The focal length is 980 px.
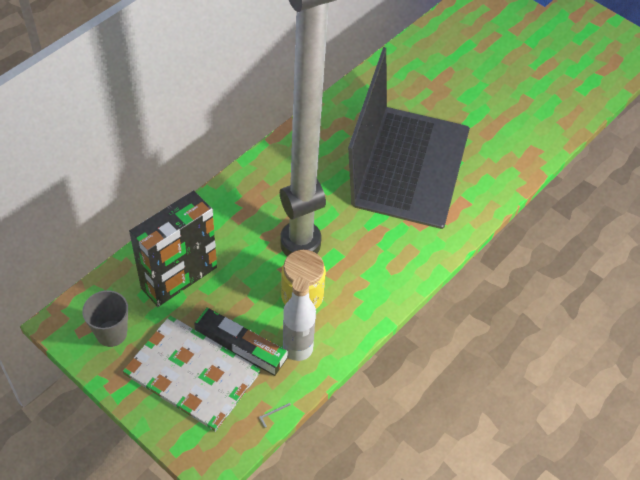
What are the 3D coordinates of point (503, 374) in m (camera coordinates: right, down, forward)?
(0.487, 0.357, 2.614)

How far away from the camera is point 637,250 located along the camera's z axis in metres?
2.87

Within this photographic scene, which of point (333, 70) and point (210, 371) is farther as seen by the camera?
point (333, 70)

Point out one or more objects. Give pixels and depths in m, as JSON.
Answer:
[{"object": "box", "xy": [174, 248], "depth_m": 1.872}]

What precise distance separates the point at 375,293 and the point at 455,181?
1.129 ft

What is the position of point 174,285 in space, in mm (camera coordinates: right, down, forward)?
(-290, 91, 1965)

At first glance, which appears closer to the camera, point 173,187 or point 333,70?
point 173,187

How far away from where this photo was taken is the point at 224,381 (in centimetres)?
187.6

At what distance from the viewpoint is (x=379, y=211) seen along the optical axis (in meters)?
2.13

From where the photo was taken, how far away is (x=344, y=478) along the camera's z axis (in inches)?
95.69

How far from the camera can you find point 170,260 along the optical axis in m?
1.89

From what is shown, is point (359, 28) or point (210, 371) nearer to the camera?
point (210, 371)

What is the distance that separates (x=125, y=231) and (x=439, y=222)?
77.3cm

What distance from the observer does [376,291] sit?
2021 mm

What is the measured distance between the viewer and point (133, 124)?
2143mm

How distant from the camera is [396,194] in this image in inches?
84.77

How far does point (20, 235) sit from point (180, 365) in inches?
18.70

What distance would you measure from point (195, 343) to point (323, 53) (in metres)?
0.65
